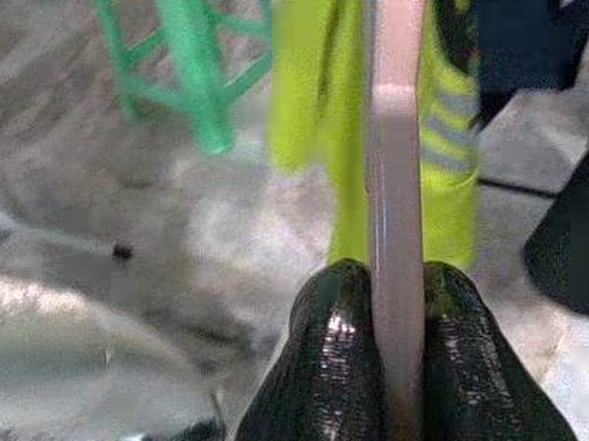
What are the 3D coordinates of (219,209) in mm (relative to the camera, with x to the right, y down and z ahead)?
(-142, -22, 1110)

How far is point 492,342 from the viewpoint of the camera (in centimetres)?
6.6

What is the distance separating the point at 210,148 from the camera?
1.22 meters

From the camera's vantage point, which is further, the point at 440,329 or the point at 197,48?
the point at 197,48

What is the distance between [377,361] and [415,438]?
0.033 ft

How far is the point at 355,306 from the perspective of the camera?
7.2 cm

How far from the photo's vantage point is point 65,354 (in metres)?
0.37

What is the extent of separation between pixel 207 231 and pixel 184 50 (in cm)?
33.8

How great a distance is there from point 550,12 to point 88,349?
0.44 metres

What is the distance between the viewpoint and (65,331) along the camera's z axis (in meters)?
0.38

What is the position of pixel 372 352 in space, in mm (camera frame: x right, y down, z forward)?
(9, 16, 67)

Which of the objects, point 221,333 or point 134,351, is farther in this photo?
point 221,333

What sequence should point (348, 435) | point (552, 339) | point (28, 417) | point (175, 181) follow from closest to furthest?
1. point (348, 435)
2. point (28, 417)
3. point (552, 339)
4. point (175, 181)

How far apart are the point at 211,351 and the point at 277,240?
0.23 m

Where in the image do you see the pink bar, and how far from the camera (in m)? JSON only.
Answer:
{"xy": [395, 125], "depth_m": 0.078}

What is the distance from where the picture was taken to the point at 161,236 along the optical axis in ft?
3.56

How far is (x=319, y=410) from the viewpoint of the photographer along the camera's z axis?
0.06m

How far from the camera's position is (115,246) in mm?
1059
